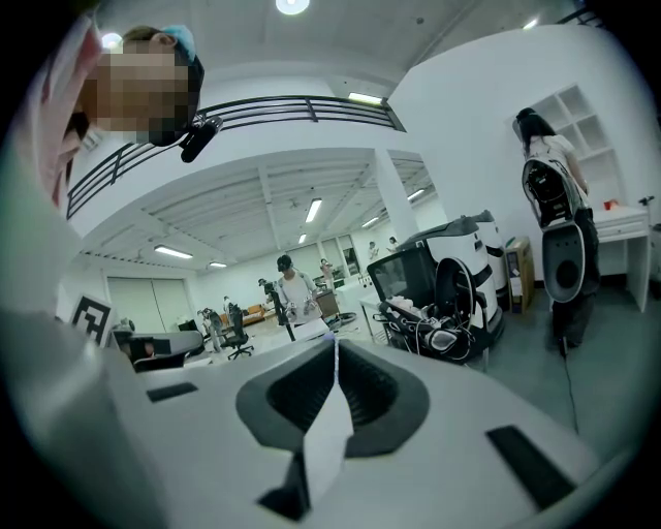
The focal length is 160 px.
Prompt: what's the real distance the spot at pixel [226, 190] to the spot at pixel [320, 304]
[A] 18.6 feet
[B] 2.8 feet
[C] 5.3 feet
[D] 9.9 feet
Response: [D] 9.9 feet

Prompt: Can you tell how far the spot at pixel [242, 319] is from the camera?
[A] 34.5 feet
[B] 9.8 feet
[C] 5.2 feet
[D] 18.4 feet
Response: [B] 9.8 feet

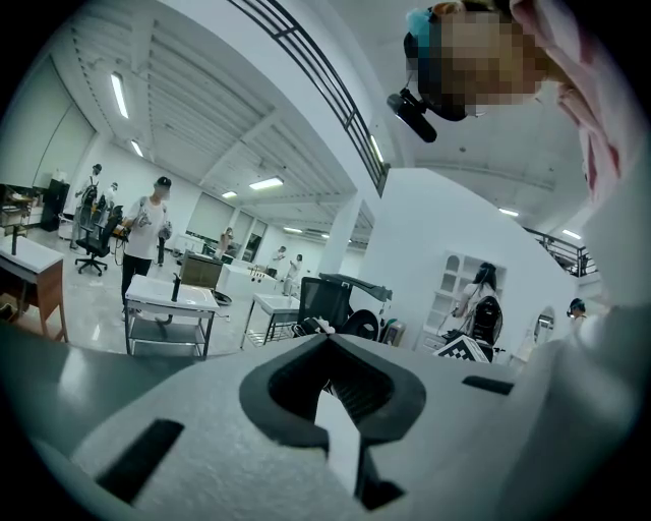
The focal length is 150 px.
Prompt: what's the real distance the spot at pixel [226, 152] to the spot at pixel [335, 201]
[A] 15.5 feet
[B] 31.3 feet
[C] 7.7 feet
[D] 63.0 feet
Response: [C] 7.7 feet

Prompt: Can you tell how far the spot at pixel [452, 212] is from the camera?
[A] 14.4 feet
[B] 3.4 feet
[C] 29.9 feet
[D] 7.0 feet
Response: [D] 7.0 feet

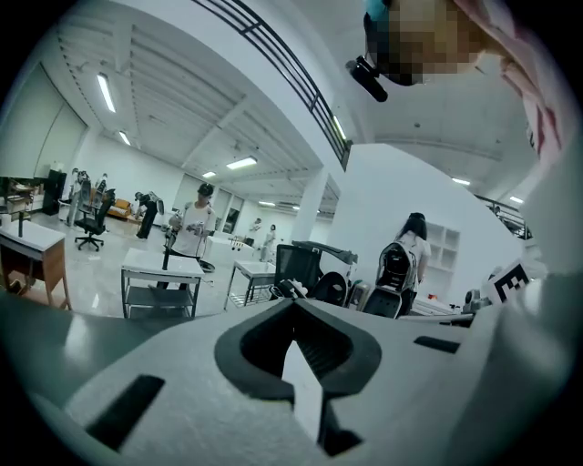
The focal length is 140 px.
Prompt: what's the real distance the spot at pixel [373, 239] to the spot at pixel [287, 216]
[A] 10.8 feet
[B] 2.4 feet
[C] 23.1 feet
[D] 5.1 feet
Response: [A] 10.8 feet

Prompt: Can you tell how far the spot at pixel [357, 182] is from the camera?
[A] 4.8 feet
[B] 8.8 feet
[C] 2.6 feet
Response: [B] 8.8 feet

